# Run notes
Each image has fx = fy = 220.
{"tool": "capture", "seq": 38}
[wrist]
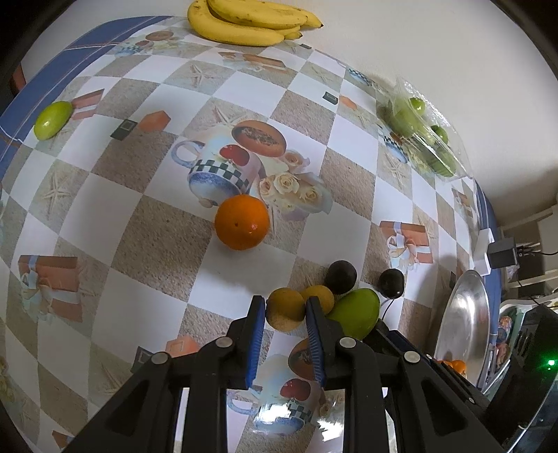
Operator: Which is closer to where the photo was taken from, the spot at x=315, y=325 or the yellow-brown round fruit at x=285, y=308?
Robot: spot at x=315, y=325
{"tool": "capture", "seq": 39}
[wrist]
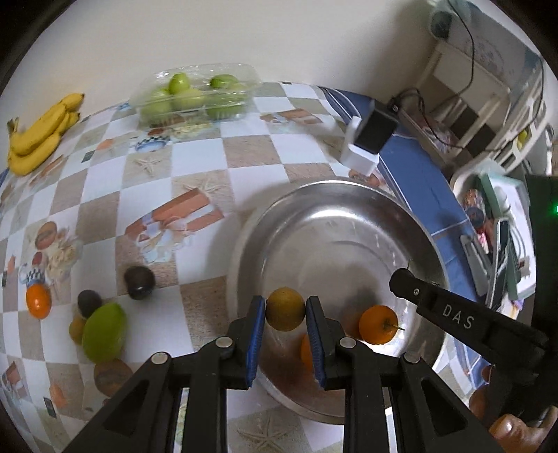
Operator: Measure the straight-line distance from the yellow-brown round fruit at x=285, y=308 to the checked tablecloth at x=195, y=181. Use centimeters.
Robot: 17.3
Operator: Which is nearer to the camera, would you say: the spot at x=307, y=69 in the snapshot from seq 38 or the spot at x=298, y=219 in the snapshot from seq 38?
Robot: spot at x=298, y=219 in the snapshot from seq 38
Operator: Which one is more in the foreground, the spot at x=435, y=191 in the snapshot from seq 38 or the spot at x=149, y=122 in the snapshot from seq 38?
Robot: spot at x=149, y=122 in the snapshot from seq 38
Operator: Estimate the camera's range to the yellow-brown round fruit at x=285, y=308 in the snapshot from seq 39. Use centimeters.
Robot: 12.0
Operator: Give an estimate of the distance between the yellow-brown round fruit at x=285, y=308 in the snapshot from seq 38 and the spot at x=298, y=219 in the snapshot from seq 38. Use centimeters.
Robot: 8.2
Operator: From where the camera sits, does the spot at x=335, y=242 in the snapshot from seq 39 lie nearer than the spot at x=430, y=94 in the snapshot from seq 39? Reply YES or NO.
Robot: YES
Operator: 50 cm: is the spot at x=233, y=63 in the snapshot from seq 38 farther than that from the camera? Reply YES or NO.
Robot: NO
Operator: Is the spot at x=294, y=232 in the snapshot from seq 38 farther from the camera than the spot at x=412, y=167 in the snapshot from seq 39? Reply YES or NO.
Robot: NO
